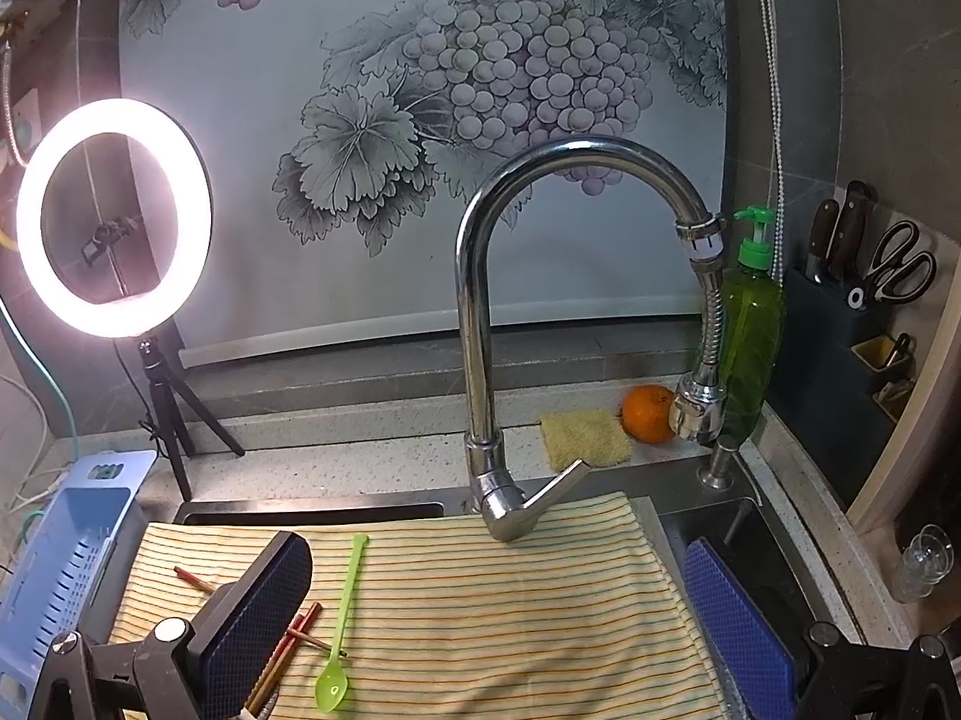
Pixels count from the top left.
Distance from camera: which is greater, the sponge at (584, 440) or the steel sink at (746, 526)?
The sponge
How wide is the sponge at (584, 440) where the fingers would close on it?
9 cm
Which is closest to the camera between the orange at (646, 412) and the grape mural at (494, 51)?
The grape mural
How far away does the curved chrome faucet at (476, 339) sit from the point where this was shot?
32 cm
